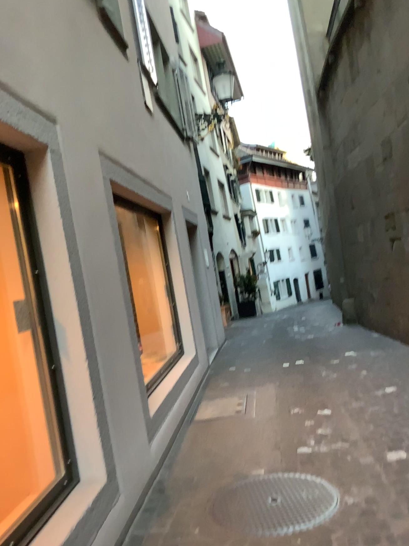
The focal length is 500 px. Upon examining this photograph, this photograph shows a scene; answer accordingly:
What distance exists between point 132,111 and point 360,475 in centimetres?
349

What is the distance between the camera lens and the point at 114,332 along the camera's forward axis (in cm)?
286

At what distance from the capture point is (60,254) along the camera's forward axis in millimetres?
2516

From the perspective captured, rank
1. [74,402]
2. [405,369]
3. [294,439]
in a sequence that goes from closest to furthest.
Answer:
[74,402] < [294,439] < [405,369]

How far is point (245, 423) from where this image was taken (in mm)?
4044

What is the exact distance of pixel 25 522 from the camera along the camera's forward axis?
1.98 metres

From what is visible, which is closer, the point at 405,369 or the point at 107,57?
the point at 107,57

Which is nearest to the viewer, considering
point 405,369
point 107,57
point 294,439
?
point 294,439

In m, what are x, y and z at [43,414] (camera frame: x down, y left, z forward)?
(0.71, 0.81, 2.52)

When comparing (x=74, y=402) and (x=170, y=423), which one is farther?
(x=170, y=423)

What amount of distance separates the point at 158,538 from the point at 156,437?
103cm

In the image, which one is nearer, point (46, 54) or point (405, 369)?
point (46, 54)

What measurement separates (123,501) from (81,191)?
5.53 ft

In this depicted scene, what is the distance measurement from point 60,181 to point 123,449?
1478 mm

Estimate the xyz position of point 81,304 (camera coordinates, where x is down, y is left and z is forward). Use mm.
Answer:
(158, 631, 2554)

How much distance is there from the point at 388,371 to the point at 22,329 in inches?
143

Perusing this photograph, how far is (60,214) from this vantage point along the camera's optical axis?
8.30 ft

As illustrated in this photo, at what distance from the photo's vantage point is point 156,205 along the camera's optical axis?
4.83m

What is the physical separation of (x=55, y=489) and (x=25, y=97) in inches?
69.7

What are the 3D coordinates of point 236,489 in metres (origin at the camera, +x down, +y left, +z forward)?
(1.26, -0.18, 2.89)

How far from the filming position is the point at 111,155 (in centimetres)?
357

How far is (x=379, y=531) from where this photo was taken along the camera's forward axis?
226cm

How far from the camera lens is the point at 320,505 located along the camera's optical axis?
101 inches
